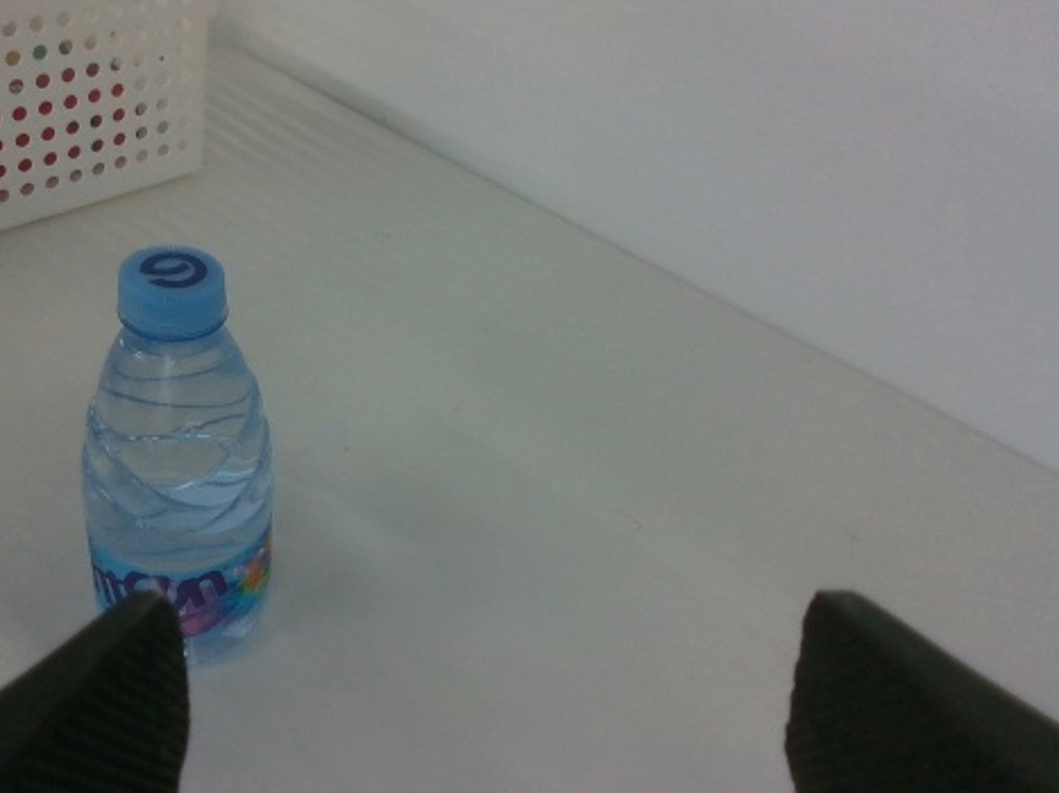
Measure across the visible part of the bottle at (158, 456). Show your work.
Actual size ≈ 5.8 cm
Endpoints: (82, 456), (268, 456)
Apparent size = 268 - 82 = 186 px
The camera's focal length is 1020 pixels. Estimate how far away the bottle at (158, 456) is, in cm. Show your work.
Distance = focal length * actual size / apparent size = 1020 * 5.8 / 186 = 31.8 cm
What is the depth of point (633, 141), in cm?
65.6
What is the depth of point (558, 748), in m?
0.395
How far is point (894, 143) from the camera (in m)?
0.548
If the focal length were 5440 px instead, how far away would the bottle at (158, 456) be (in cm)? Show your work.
Distance = focal length * actual size / apparent size = 5440 * 5.8 / 186 = 169.6 cm
